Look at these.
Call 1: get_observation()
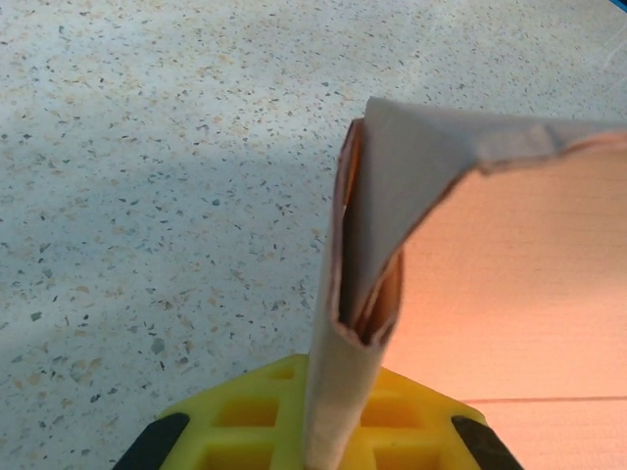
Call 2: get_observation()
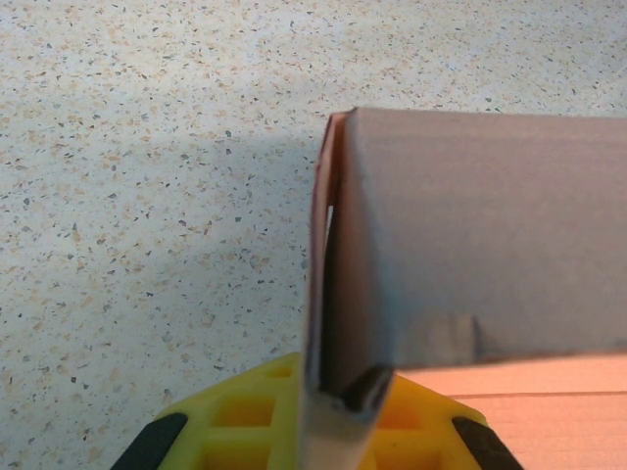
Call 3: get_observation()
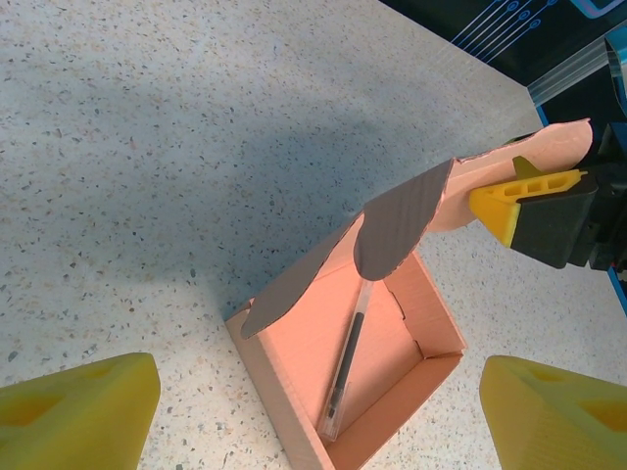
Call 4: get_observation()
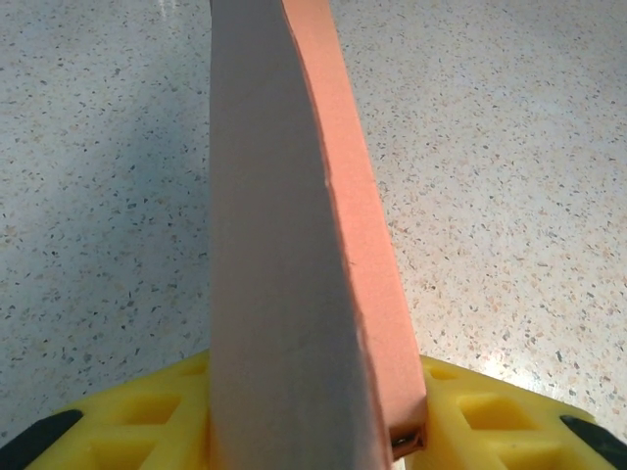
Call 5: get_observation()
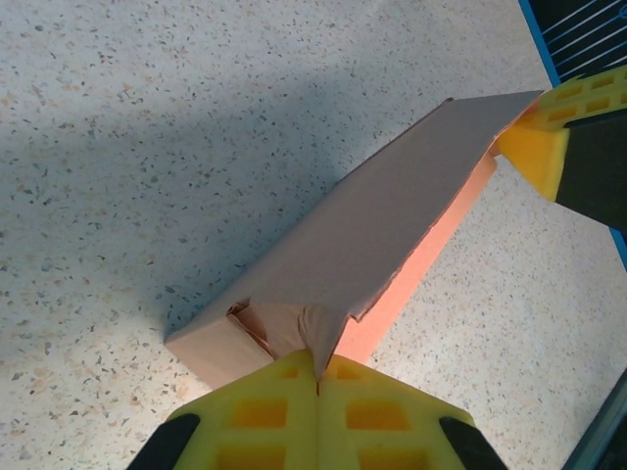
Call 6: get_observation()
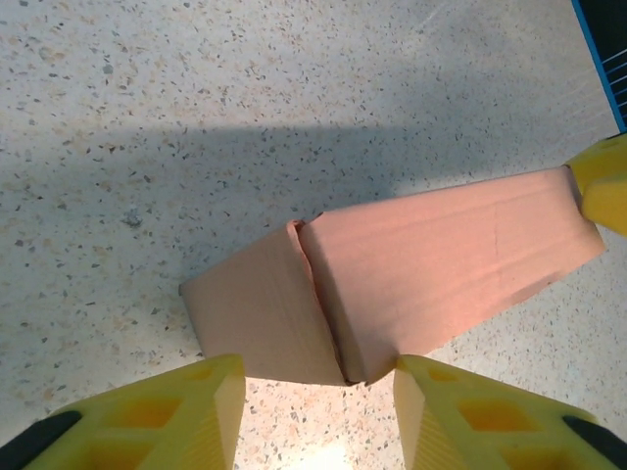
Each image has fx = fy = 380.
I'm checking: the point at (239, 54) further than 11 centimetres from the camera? Yes.
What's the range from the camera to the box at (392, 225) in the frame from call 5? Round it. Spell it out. Eleven centimetres.
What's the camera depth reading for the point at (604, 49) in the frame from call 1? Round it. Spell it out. Thirty-nine centimetres.
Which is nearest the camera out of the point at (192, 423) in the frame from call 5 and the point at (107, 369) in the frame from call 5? The point at (192, 423) in the frame from call 5.
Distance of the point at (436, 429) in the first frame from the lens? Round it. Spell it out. Six centimetres.
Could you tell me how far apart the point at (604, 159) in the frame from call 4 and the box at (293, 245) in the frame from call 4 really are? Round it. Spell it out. Thirty-one centimetres.
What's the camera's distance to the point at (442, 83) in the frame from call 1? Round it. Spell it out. Twenty-six centimetres.
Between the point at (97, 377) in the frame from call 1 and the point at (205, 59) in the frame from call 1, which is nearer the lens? The point at (97, 377) in the frame from call 1.
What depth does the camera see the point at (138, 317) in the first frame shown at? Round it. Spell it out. Thirteen centimetres.
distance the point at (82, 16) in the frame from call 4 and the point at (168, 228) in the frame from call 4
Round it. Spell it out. Twenty-two centimetres.
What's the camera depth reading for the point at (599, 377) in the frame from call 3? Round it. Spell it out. Forty-eight centimetres.
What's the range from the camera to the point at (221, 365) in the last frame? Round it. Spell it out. Eight centimetres.
